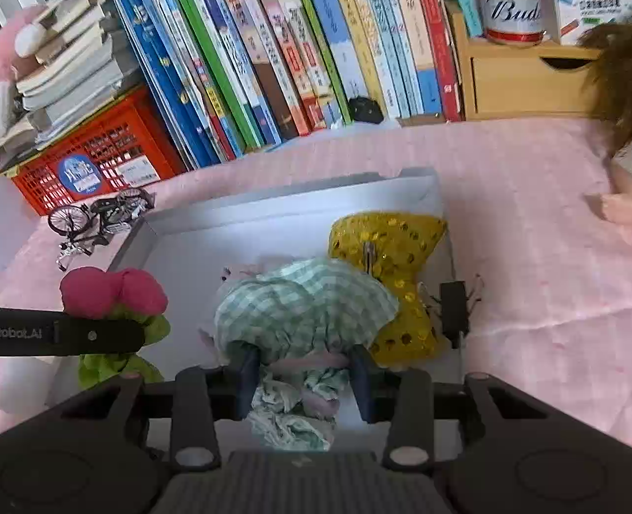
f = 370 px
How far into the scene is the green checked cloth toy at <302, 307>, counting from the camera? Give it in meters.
0.145 meters
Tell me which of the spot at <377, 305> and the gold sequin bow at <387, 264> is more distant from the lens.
The gold sequin bow at <387, 264>
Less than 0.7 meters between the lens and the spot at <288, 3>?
Yes
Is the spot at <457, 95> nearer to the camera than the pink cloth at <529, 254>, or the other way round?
The pink cloth at <529, 254>
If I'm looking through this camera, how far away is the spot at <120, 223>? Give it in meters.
0.411 meters
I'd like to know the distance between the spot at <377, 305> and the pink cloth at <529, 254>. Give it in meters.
0.150 meters
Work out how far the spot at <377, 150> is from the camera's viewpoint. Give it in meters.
0.373 meters
